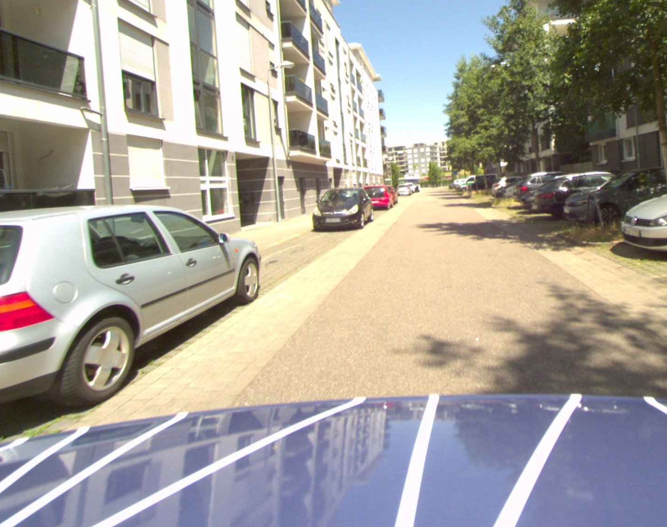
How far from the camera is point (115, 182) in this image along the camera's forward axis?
11.0 metres

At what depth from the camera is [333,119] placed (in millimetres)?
31679

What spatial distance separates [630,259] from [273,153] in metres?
16.5

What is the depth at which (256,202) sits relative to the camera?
66.9 feet

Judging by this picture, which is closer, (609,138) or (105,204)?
(105,204)

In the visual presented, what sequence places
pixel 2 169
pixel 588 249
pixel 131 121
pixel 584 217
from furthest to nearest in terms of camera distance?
pixel 131 121 > pixel 2 169 > pixel 584 217 > pixel 588 249

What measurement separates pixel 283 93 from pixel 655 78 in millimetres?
17660

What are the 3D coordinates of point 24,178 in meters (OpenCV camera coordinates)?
(-6.37, -1.97, 10.67)

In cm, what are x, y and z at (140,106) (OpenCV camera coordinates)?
(-483, -415, 1187)

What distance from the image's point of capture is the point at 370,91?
5165 cm

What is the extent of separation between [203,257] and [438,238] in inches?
304

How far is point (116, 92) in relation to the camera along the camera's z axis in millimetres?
10888

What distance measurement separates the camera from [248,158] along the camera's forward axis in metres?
20.1

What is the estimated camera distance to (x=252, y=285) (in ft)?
20.8

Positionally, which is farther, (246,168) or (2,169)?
(246,168)

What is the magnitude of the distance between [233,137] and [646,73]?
545 inches

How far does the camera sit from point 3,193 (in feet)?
34.7

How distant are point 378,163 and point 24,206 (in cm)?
4986

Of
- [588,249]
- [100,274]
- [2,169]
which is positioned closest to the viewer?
[100,274]

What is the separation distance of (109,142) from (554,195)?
12073 millimetres

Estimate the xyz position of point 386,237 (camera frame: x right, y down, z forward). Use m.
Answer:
(1.73, -0.81, 13.00)

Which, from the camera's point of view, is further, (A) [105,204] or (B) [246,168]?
(B) [246,168]

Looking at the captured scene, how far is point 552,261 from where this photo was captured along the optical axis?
735 cm
